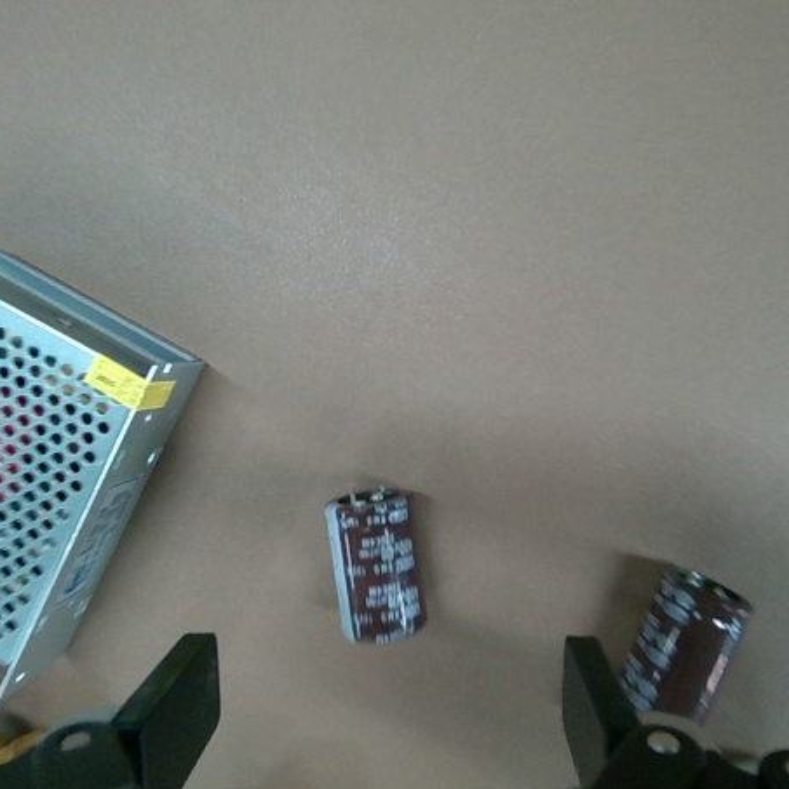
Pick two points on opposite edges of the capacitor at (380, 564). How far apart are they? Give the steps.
Physical size ≈ 2.7 cm
Opposite edges: (335, 571), (415, 560)
Size in pixels = √((415 − 335)² + (571 − 560)²) = 81 px
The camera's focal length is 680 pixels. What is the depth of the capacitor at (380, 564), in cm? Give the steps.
Depth = focal length × physical size ÷ size in pixels = 680 × 2.7 ÷ 81 = 22.7 cm
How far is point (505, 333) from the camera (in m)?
0.237
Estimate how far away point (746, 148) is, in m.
0.225
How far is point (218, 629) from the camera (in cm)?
25.6
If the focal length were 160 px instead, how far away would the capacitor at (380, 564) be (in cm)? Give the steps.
Depth = focal length × physical size ÷ size in pixels = 160 × 2.7 ÷ 81 = 5.3 cm
